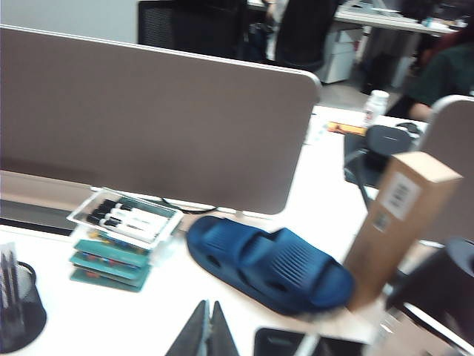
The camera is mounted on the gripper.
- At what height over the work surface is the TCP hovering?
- about 43.3 centimeters
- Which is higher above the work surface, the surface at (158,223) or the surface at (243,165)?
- the surface at (243,165)
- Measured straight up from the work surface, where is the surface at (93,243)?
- about 4.8 centimeters
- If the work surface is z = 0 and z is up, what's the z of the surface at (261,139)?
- about 20.9 centimeters
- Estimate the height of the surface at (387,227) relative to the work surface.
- about 19.6 centimeters
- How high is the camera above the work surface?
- about 51.9 centimeters
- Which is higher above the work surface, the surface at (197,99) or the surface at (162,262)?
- the surface at (197,99)
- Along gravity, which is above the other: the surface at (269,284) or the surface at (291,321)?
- the surface at (269,284)
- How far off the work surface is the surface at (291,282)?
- about 8.1 centimeters
